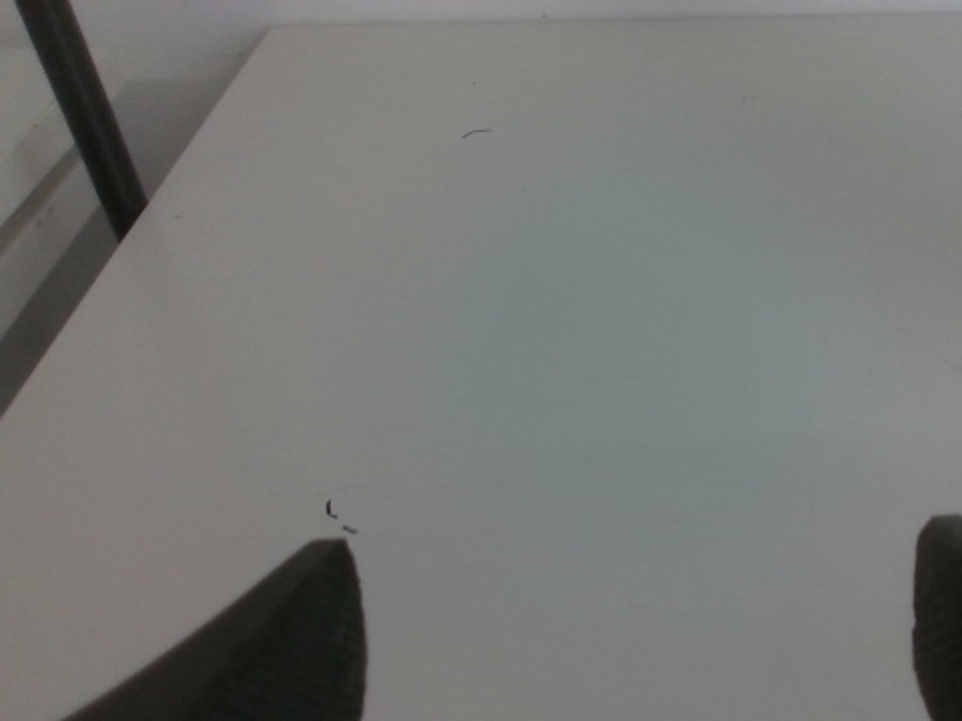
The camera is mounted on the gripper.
* **the dark pole at (87, 111) depth:** 387 millimetres
* **Image vertical correction to aim the gripper at the dark pole at (87, 111):** up
* **left or right from the gripper to the dark pole at (87, 111):** left
